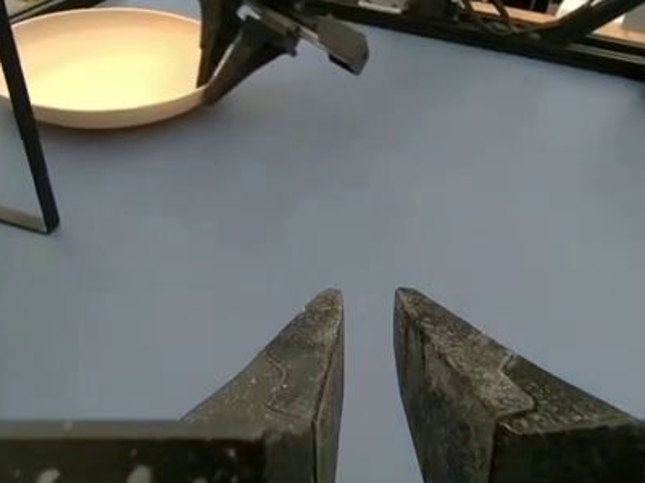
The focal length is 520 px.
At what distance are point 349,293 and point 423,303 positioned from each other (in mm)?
195

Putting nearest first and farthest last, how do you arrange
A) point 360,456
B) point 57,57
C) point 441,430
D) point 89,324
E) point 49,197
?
point 441,430
point 360,456
point 89,324
point 49,197
point 57,57

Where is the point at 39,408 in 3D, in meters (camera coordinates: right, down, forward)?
(-0.122, 0.072, 0.226)

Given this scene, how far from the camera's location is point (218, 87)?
38.6 cm

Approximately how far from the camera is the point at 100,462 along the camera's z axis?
0.117 feet

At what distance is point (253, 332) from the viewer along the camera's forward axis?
26.6 centimetres

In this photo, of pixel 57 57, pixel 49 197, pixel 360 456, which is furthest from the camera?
pixel 57 57

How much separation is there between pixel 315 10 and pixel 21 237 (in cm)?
45.5

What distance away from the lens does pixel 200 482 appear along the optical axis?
0.036 metres

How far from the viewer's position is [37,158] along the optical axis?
274mm

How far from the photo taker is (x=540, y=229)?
35.2cm

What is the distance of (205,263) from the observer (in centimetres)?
29.9

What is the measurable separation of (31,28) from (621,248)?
0.493m

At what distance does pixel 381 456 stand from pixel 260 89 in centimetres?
33.8

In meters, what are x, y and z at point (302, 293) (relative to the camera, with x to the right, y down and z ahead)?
(-0.011, 0.029, 0.289)

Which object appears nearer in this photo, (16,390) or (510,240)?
(16,390)

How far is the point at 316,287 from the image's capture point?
0.294 meters

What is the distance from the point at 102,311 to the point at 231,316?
65 mm

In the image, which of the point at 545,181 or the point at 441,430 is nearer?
the point at 441,430

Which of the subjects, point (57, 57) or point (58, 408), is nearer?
point (58, 408)

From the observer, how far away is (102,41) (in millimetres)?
469

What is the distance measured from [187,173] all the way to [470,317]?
8.25 inches

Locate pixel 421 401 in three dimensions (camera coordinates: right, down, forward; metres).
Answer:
(0.016, 0.026, 0.086)
